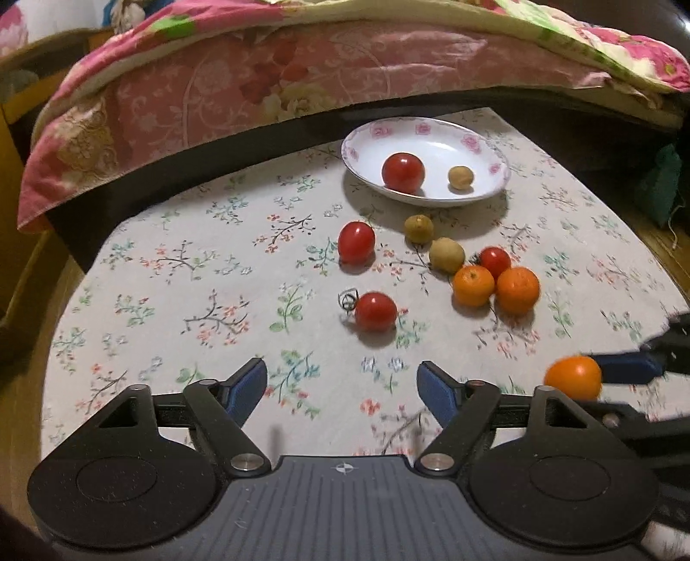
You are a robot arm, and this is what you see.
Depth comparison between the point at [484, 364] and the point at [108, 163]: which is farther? The point at [108, 163], I'd say.
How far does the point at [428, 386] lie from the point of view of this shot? It's about 12.5 centimetres away.
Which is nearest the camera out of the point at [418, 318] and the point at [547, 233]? The point at [418, 318], I think.
